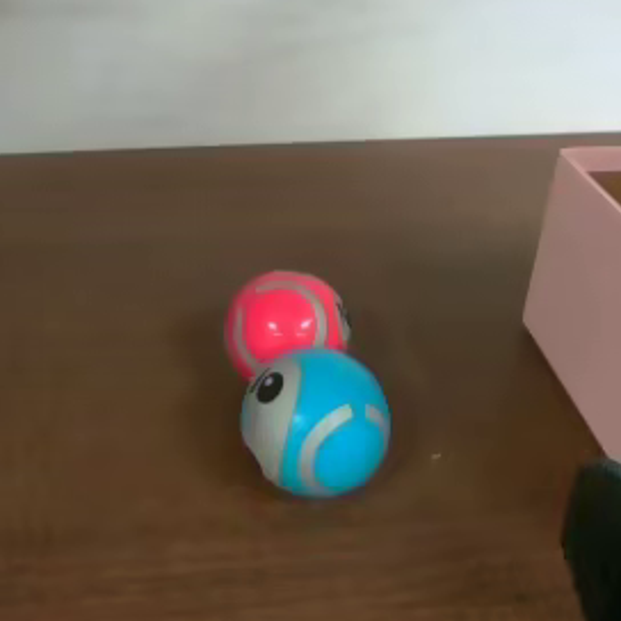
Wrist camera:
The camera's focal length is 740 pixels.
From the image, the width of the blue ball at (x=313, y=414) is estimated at 5.6 centimetres.
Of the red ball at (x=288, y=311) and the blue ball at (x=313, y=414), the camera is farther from the red ball.
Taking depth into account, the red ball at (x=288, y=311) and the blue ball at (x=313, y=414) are 6.4 centimetres apart.
